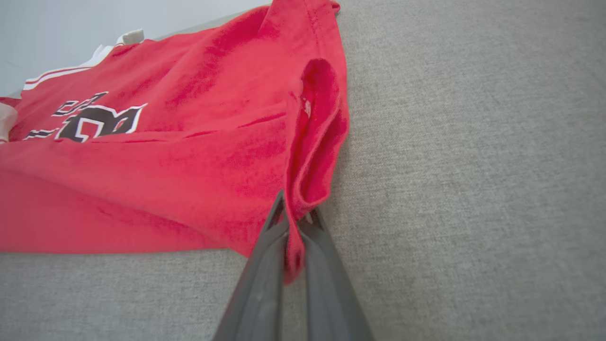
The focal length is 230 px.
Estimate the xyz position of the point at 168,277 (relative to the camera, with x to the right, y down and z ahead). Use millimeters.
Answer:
(-66, 44, 112)

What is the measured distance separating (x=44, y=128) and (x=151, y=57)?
11.5 cm

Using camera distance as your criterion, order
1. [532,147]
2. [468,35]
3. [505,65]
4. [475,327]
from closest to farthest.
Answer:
[475,327], [532,147], [505,65], [468,35]

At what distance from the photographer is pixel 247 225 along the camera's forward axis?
0.109 meters

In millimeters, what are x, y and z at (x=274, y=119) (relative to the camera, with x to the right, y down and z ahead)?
(-16, -38, 130)

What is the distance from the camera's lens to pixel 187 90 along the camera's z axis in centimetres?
17.2

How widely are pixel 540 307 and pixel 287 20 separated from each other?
0.233 metres

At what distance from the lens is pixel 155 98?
0.167 metres

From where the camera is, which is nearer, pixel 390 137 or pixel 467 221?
pixel 467 221

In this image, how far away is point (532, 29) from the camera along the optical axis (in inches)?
5.86

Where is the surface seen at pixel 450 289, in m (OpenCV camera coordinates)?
(0.055, 0.038, 0.087)

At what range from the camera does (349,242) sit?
10.2 centimetres

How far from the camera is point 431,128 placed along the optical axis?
0.396 ft

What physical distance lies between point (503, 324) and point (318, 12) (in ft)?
0.725

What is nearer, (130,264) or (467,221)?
(467,221)

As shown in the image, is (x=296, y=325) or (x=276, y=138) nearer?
(x=296, y=325)

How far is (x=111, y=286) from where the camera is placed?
0.383ft

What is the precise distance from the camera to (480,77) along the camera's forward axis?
13.2cm

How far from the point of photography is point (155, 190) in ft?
0.412

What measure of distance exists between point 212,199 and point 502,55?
0.192m

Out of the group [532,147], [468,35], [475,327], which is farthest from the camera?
[468,35]

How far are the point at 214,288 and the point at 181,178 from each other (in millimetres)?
64

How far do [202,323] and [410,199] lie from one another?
107mm
